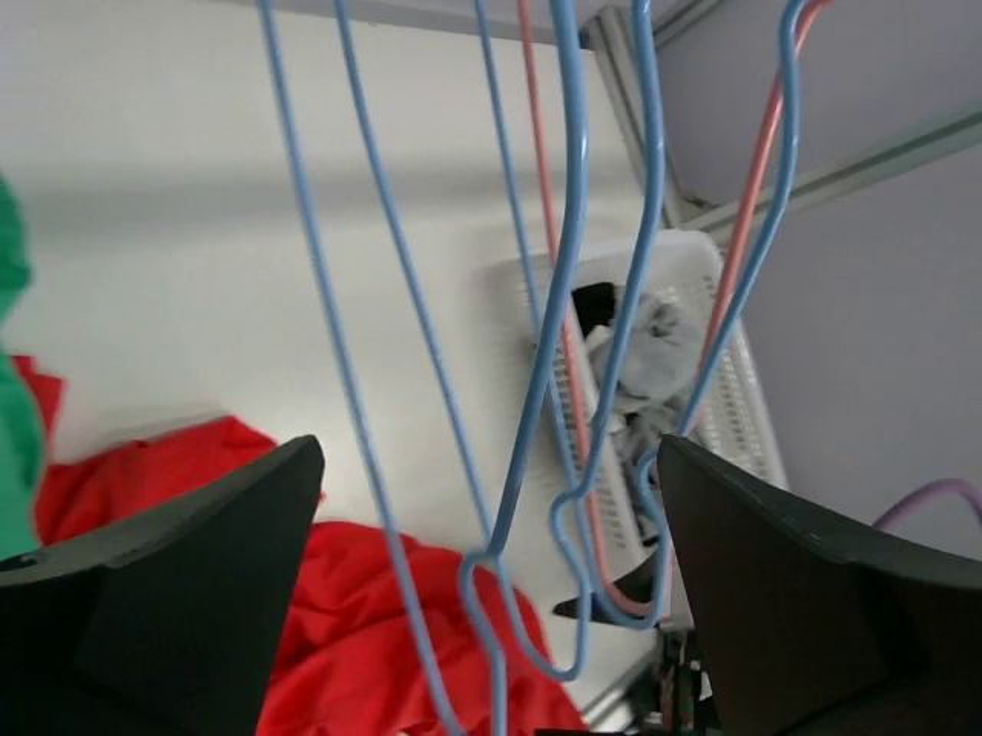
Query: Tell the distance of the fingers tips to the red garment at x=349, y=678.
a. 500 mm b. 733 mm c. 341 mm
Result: c. 341 mm
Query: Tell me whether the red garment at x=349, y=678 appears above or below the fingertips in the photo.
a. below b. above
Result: a. below
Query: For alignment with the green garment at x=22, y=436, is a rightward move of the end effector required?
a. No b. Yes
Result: a. No
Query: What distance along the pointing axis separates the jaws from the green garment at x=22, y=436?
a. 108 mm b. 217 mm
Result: a. 108 mm
